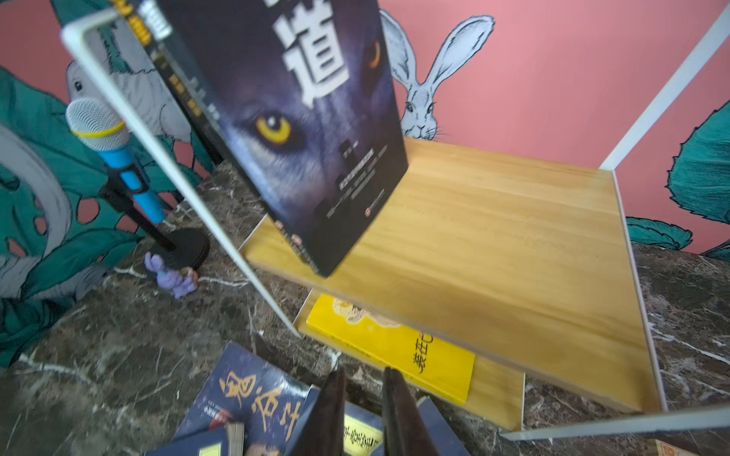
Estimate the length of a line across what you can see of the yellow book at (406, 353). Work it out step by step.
True size ≈ 20.9 cm
Endpoints: (310, 314), (470, 380)
Apparent size = √((470 - 310)² + (380 - 314)²) = 173 px
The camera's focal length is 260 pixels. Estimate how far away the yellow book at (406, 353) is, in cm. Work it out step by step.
Distance from the camera = focal length · true size / apparent size = 260 · 20.9 / 173 = 31.4 cm
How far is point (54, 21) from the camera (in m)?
0.41
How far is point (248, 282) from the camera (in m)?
0.45
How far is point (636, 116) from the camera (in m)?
0.33
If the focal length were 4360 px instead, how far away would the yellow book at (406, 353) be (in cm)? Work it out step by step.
Distance from the camera = focal length · true size / apparent size = 4360 · 20.9 / 173 = 526.7 cm
